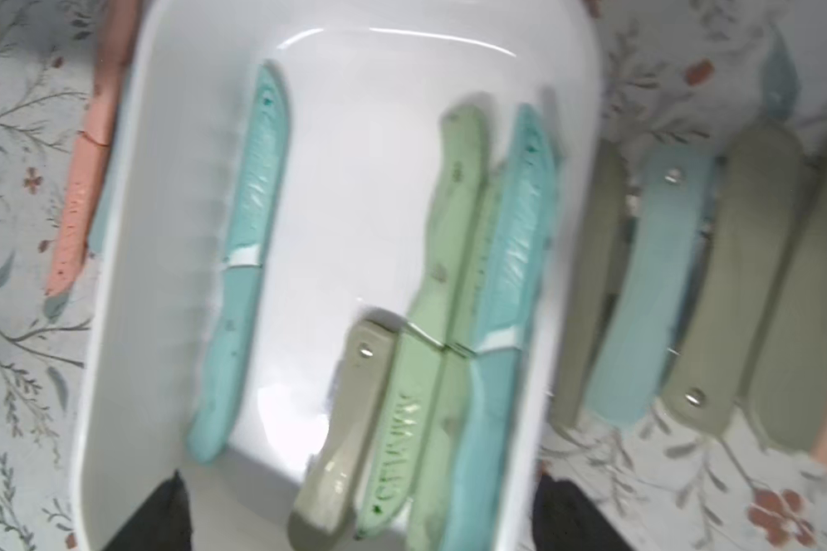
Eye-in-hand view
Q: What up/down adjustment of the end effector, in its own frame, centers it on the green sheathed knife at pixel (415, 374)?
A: 74 mm down
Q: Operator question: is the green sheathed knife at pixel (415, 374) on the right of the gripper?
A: Yes
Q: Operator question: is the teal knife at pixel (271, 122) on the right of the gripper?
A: No
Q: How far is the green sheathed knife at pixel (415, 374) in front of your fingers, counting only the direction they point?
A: About 110 mm
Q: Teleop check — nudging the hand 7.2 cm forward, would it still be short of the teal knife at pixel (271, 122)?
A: Yes
